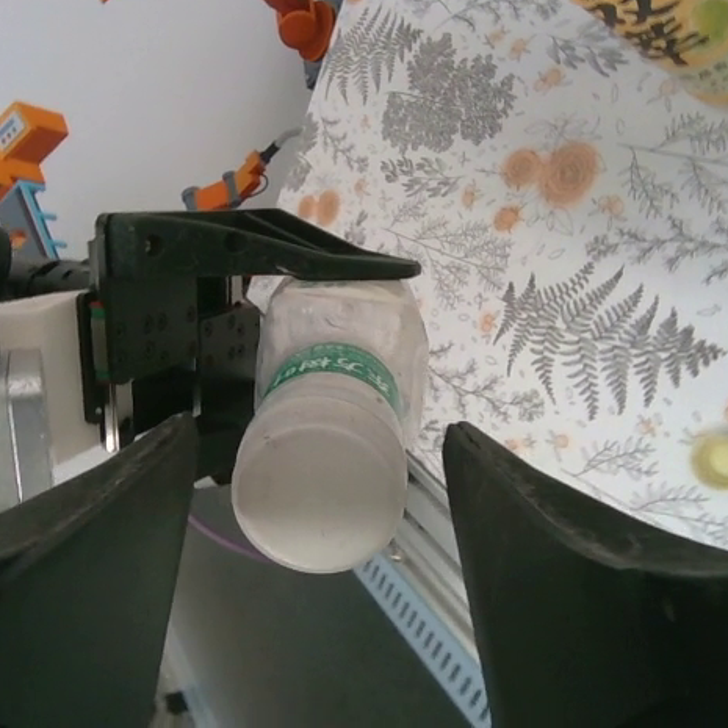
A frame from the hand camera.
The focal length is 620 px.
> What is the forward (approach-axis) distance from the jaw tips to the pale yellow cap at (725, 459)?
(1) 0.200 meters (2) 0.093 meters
2
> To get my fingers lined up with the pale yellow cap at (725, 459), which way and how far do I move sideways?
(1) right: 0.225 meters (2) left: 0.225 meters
1
